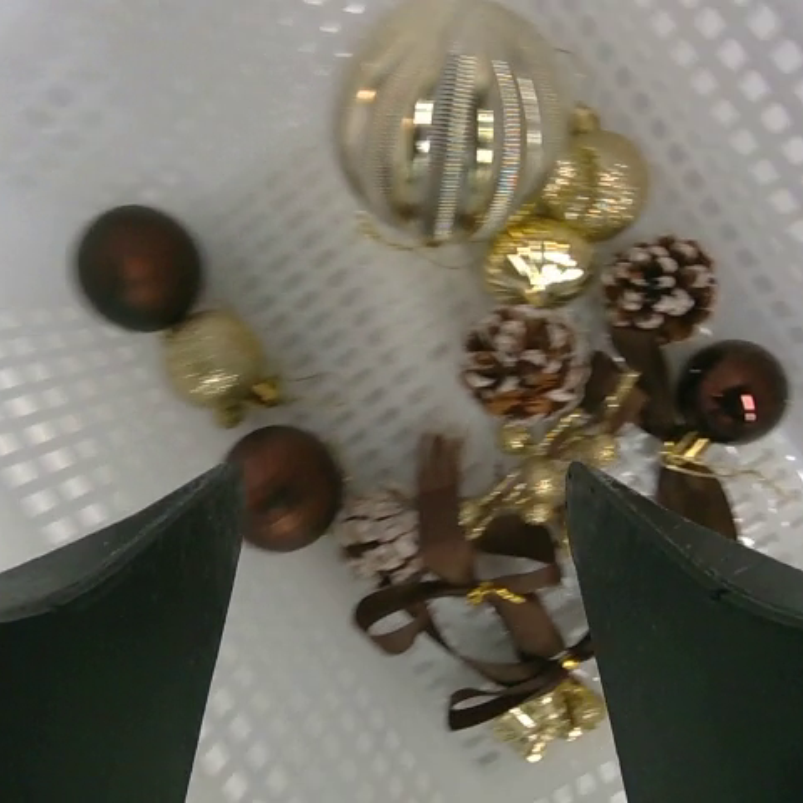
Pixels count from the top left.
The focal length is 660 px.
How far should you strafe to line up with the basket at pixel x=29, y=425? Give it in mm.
118 to the left
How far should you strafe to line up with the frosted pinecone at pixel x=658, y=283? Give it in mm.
84 to the right
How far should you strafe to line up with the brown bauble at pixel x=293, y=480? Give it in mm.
39 to the left
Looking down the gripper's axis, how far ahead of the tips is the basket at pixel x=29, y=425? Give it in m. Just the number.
0.043
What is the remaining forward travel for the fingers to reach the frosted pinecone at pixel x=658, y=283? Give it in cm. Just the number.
8.5
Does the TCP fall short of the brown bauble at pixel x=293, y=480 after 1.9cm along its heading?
yes
